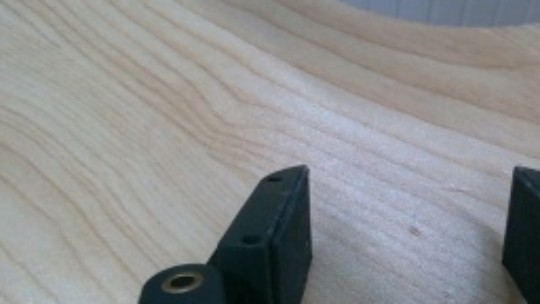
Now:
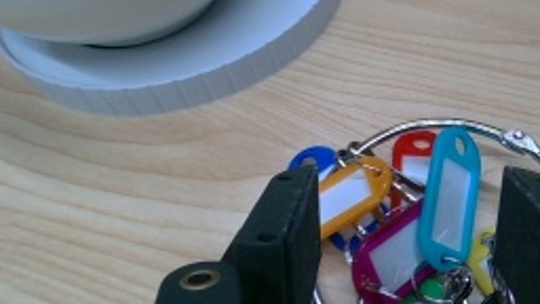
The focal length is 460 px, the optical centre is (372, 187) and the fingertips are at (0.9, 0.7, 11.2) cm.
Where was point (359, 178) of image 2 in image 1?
out of view
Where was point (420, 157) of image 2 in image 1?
out of view
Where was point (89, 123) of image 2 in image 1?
[361, 21]
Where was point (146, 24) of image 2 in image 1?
out of view
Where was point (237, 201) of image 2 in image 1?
out of view
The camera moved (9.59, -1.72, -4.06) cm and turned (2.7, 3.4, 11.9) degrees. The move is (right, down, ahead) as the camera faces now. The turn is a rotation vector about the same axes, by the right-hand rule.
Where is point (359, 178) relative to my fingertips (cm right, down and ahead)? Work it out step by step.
Match in image 1: out of view, so can't triangulate
Depth ≈ 14.8 cm
Right of the camera = (x − centre x) × depth / focal length = (359 − 372) × 14.8 / 460 = -0.4 cm
Down from the camera = (y − centre y) × depth / focal length = (178 − 187) × 14.8 / 460 = -0.3 cm
From the fingertips = (right, down, depth) − fingertips = (-0.4, -0.3, 14.8) − (0.9, 0.7, 11.2) = (-1.3, -1.0, 3.6) cm
Between the fingers? no
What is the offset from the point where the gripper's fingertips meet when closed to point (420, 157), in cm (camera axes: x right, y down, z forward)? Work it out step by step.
Match in image 1: out of view, so can't triangulate
Depth ≈ 16.6 cm
Right of the camera = (x − centre x) × depth / focal length = (420 − 372) × 16.6 / 460 = 1.7 cm
Down from the camera = (y − centre y) × depth / focal length = (157 − 187) × 16.6 / 460 = -1.1 cm
From the fingertips = (right, down, depth) − fingertips = (1.7, -1.1, 16.6) − (0.9, 0.7, 11.2) = (0.8, -1.8, 5.4) cm
Between the fingers? no
